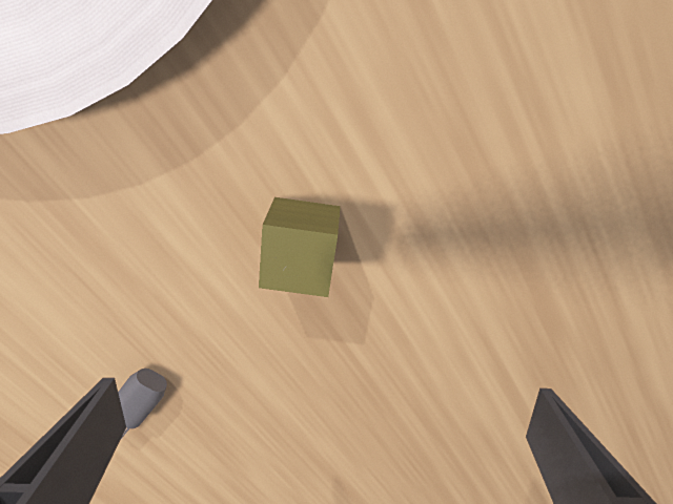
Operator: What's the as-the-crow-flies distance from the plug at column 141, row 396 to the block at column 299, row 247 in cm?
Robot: 11.5
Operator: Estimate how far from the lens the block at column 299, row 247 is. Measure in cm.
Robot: 15.5
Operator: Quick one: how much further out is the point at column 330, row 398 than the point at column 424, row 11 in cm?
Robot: 7.9
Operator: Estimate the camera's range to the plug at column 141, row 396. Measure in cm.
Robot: 20.9
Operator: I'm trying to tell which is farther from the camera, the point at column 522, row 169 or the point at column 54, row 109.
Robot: point at column 522, row 169
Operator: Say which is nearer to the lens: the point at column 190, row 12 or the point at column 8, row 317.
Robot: point at column 190, row 12
